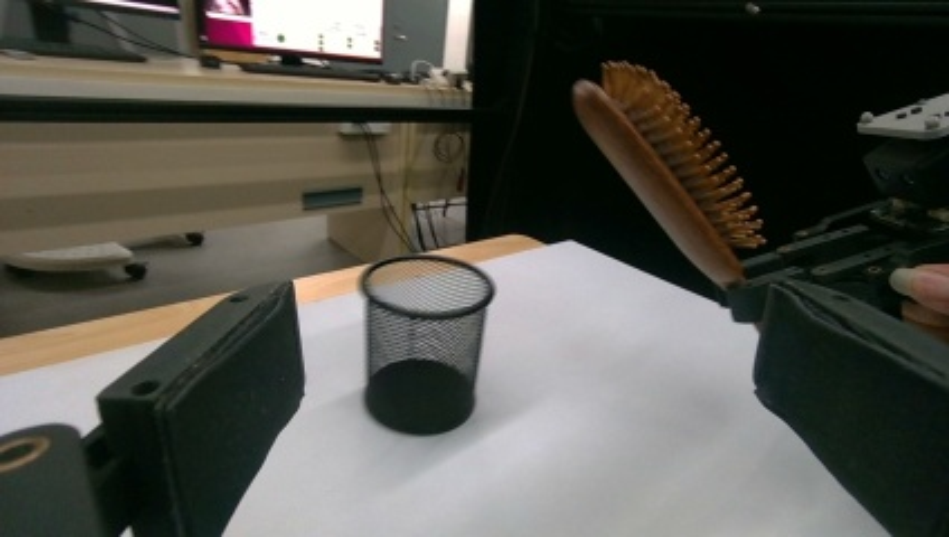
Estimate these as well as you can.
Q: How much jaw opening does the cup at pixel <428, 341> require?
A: About 7.2 centimeters across.
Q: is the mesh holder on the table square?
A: no, it's round
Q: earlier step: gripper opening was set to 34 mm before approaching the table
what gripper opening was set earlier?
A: the gripper opening was set to 34 mm.
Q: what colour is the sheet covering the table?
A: the sheet on the table is white.
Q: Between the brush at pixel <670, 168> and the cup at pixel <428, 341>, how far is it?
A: About 16.9 centimeters apart.
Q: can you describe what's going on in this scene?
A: a black mesh holder stands on a covered table between two dark gripper jaws, while another gripper on the right holds a wooden hairbrush. part of someone's hand shows at the right edge. behind the table there's a desk with monitors and some hanging cables.
